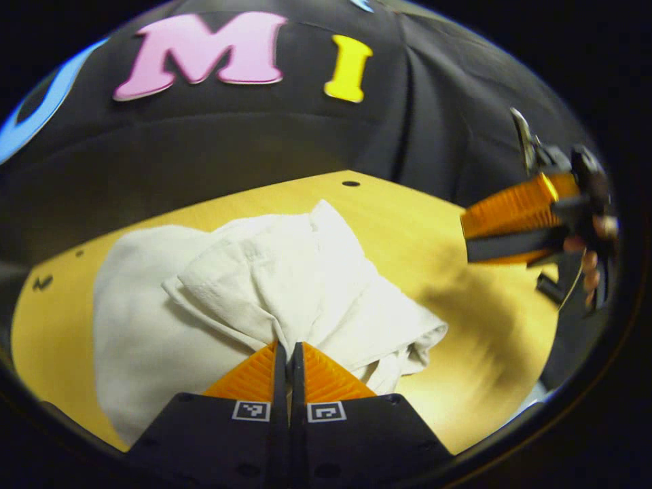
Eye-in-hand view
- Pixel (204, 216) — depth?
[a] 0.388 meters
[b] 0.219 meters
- a
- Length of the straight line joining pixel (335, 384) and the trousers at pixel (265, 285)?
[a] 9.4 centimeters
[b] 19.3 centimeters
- a
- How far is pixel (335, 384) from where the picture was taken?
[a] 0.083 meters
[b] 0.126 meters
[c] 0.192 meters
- a
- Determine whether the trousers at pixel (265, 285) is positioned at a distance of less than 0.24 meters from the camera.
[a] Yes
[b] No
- a
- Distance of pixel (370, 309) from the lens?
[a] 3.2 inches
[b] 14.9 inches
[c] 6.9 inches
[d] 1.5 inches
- c
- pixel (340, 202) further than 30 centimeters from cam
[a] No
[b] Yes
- b
